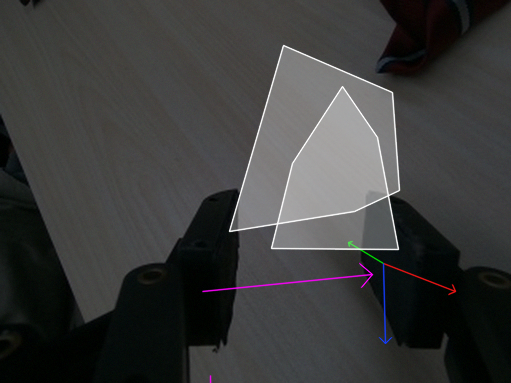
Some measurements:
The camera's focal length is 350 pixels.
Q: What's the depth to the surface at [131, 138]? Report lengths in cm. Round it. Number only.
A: 21
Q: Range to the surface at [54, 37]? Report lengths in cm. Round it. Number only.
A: 27
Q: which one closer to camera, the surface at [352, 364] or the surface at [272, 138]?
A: surface at [352, 364]
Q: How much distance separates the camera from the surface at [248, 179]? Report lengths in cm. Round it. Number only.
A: 17
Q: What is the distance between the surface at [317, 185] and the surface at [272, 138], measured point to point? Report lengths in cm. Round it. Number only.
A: 3
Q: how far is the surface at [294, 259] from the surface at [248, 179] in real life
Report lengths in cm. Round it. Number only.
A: 4
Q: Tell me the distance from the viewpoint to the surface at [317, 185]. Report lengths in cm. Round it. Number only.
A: 15
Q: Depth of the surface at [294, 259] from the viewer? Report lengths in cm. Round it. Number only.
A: 15
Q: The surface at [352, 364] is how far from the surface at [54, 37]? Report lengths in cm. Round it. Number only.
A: 30
